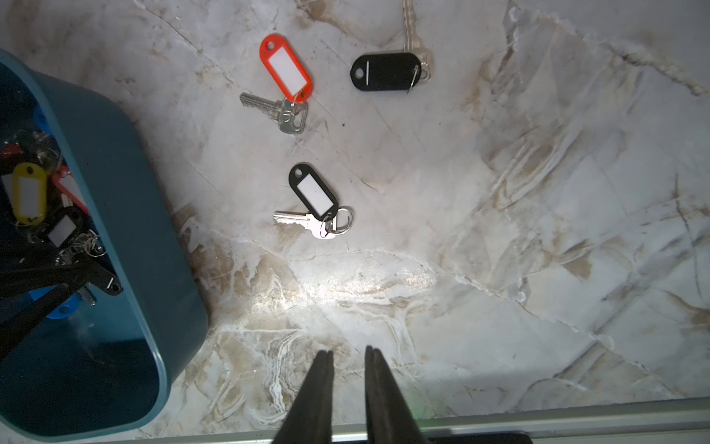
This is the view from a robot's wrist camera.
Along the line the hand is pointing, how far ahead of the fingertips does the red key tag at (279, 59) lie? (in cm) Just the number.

14.6

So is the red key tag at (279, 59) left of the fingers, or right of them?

left

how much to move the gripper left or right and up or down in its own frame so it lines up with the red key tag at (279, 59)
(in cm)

5.3 left / 10.5 up

